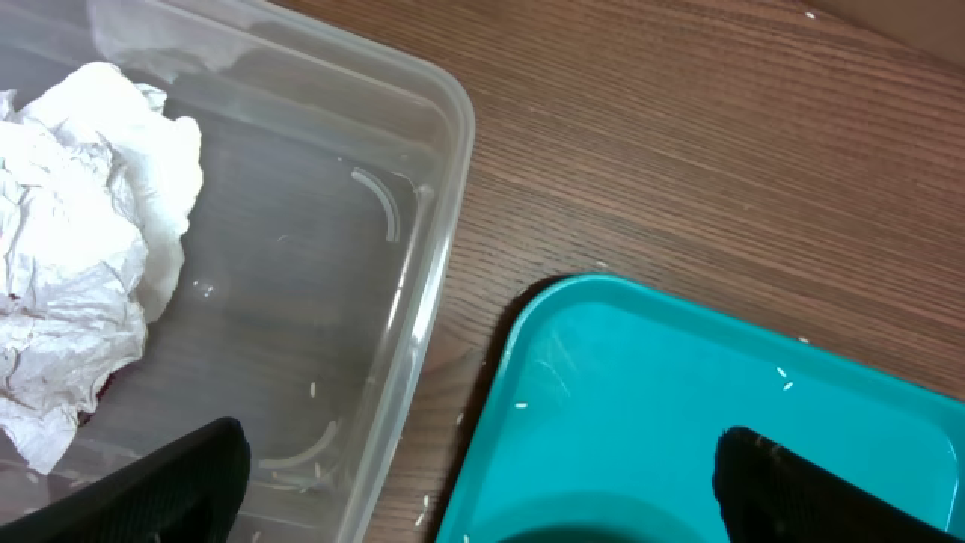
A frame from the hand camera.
Q: If the teal tray at 635,371 were pushed sideways toward the image's middle, would it go right or left?
A: left
Q: From the camera's view, does the white tissue at 98,159 add to the count of things on the gripper's left side?
A: yes
